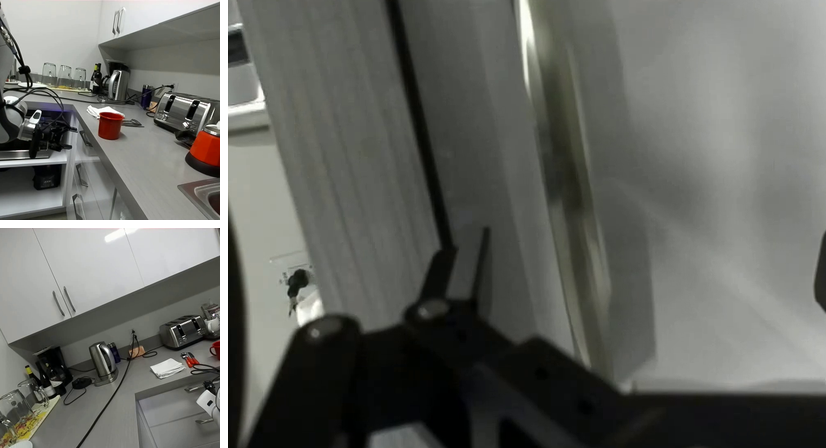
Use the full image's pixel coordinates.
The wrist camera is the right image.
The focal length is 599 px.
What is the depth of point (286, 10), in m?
0.158
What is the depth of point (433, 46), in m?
0.184
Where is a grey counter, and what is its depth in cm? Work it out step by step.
Location: (329, 97)
Edges: (270, 112), (401, 81)
Apparent size = sqrt((401 - 270)^2 + (112 - 81)^2) = 135 px
Real size ≈ 3.6 cm
Depth = focal length * real size / apparent size = 599 * 3.6 / 135 = 16.0 cm
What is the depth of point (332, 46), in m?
0.161
